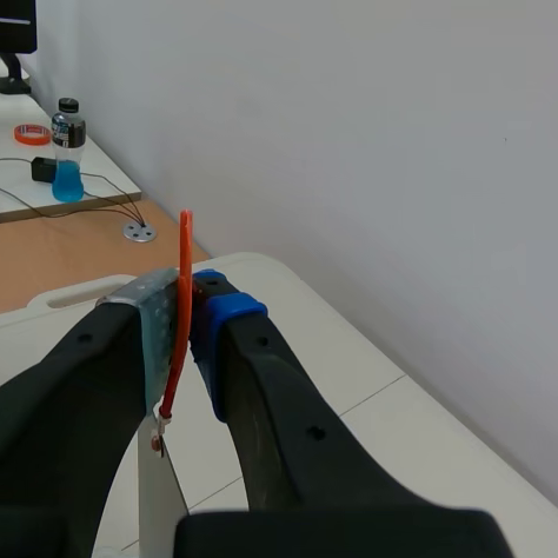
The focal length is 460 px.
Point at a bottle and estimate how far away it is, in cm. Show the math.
Position in the image: (68, 126)
Opposite edges: (68, 98), (68, 201)
Apparent size = 201 - 98 = 103 px
Actual size ≈ 22.2 cm
Depth = focal length * actual size / apparent size = 460 * 22.2 / 103 = 99.1 cm
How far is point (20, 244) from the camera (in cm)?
89.9
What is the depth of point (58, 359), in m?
0.081
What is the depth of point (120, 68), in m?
1.097
